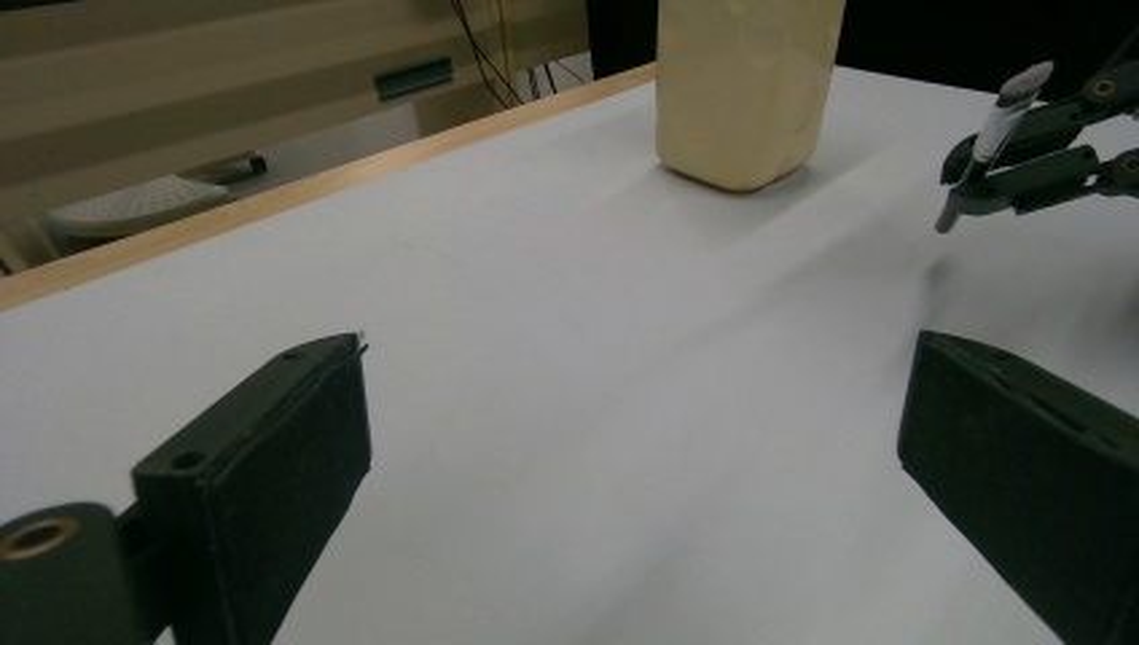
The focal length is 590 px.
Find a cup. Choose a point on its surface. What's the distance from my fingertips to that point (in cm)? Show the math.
Where the fingertips would meet: at (620, 361), depth ≈ 11.4 cm
Cup: at (745, 87), depth ≈ 30.4 cm
Ahead = object depth - fingertip depth = 30.4 - 11.4 = 19.0 cm
Right of the fingertips ≈ 8.2 cm
Down from the fingertips ≈ -13.1 cm
Total distance = sqrt(ahead^2 + right^2 + down^2) = sqrt(19.0^2 + 8.2^2 + (-13.1)^2) = 24.5 cm
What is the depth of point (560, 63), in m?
1.672
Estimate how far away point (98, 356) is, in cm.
26.3
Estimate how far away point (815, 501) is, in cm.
18.4
